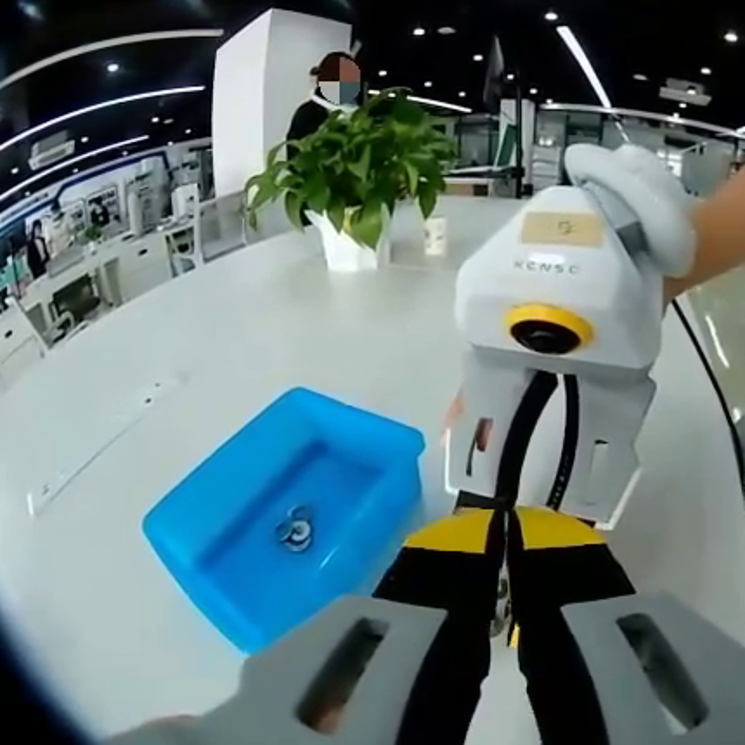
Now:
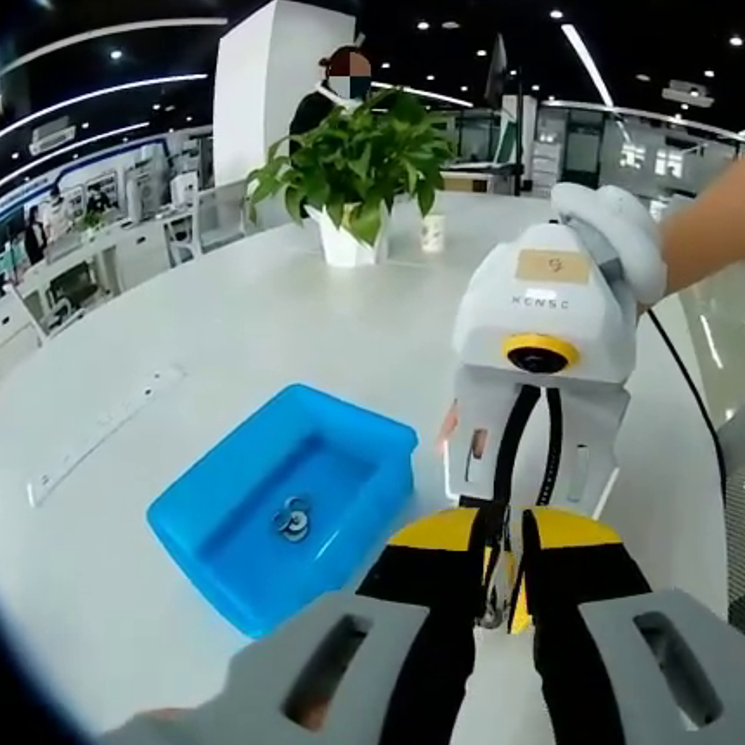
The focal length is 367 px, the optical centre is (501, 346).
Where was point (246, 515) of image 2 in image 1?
[247, 524]
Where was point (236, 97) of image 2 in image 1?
[234, 108]
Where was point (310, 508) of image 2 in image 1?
[314, 517]
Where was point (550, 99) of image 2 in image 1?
[548, 102]
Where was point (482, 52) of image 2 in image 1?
[479, 57]
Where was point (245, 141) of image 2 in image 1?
[244, 152]
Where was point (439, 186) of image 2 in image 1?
[440, 188]
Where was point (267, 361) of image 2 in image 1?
[269, 367]
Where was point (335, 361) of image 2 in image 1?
[338, 365]
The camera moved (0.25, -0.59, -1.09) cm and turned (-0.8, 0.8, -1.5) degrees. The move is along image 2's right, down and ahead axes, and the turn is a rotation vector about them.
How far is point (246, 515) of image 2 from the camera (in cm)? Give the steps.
Same point in image 1: (247, 524)
Lens distortion: too large to triangulate
Depth ≈ 19.5 cm
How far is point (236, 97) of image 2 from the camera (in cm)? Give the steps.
Same point in image 1: (234, 108)
Lens distortion: too large to triangulate
Depth ≈ 199.0 cm
